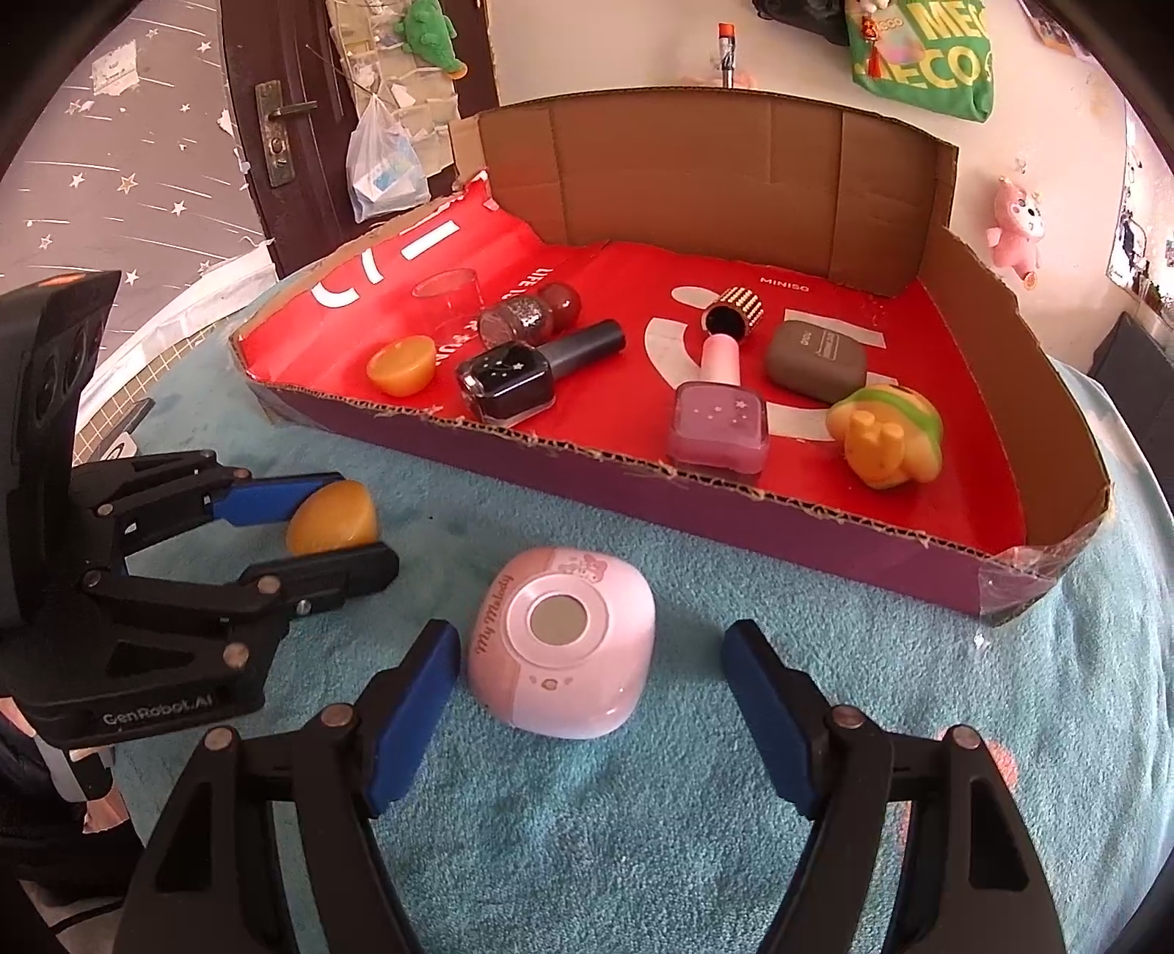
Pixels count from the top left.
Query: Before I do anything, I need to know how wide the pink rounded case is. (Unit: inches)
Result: Around 1.7 inches.
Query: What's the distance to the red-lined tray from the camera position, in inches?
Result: Around 3.8 inches.
